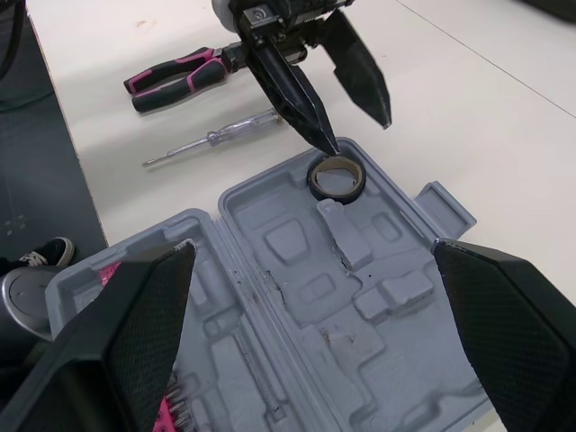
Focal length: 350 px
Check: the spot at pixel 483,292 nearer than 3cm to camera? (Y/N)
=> N.
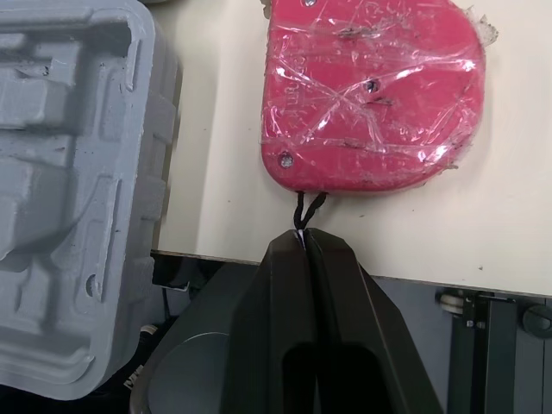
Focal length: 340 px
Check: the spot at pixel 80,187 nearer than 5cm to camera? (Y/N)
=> N.
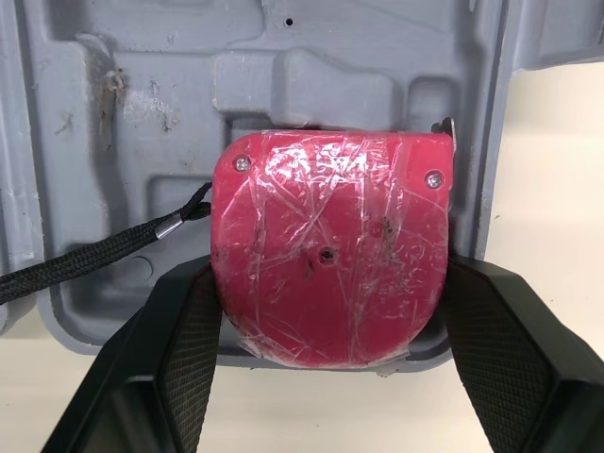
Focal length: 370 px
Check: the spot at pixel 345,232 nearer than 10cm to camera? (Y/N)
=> Y.
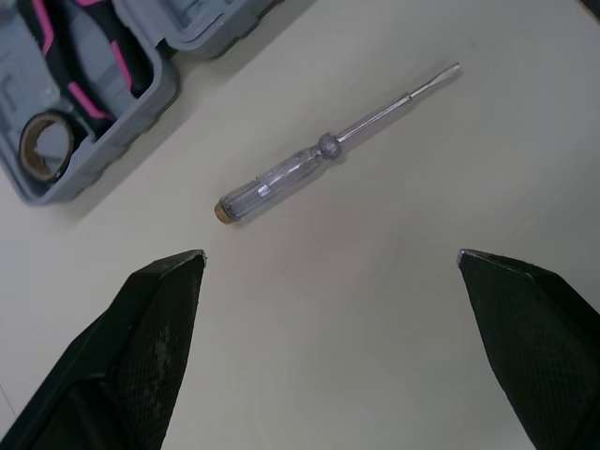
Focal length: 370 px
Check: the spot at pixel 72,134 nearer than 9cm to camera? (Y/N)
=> N.
